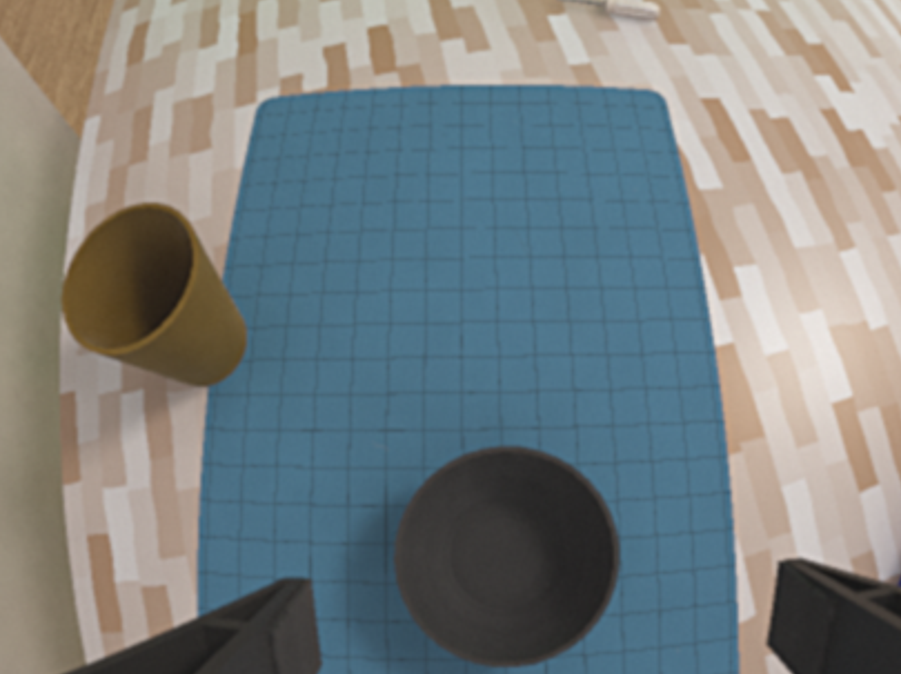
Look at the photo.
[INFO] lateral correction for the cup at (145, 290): left
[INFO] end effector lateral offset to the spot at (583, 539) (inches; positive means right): 1.6
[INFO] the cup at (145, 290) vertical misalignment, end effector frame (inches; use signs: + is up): 2.8
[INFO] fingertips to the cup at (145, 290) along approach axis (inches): 9.2
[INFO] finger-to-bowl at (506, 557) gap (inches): 9.3
